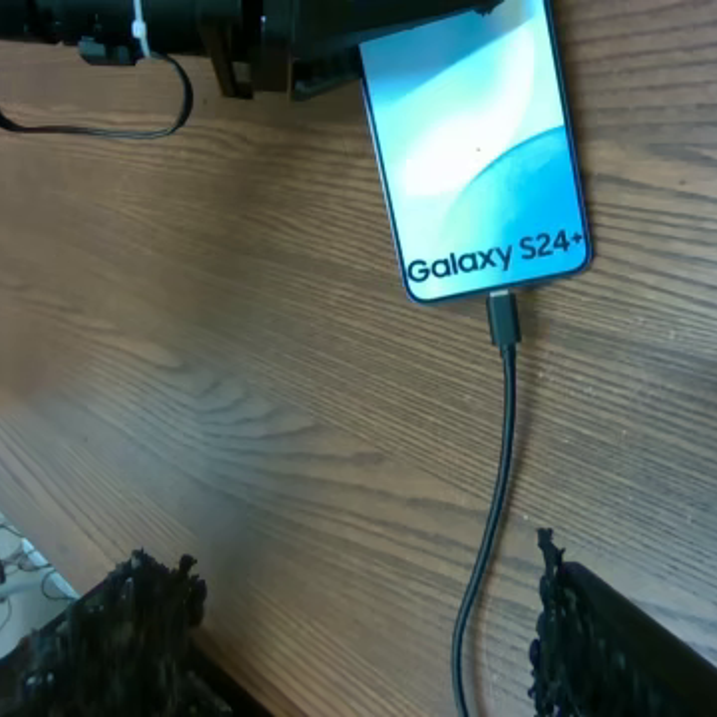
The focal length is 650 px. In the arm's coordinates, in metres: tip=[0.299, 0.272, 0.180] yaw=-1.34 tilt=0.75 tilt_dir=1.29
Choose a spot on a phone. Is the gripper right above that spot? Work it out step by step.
Phone: at (465, 86)
Where the gripper would land: (691, 414)
Offset right in the picture ≈ -0.084 m
Offset up in the picture ≈ 0.129 m
Picture right, in the arm's axes = (cos(yaw), sin(yaw)) = (cos(-1.34), sin(-1.34)) = (0.229, -0.973)
Picture up, in the arm's axes = (-sin(yaw), cos(yaw)) = (0.973, 0.229)
Move = offset right * picture right + offset up * picture up = -0.084 * (0.229, -0.973) + 0.129 * (0.973, 0.229) = (0.106, 0.111) m
New position = tip + move = (0.299, 0.272) + (0.106, 0.111) = (0.405, 0.383) m
Distance to move = sqrt(0.106^2 + 0.111^2) = 0.153 m
Lined up (within 0.02 m)? 0.153 >= 0.02, so no
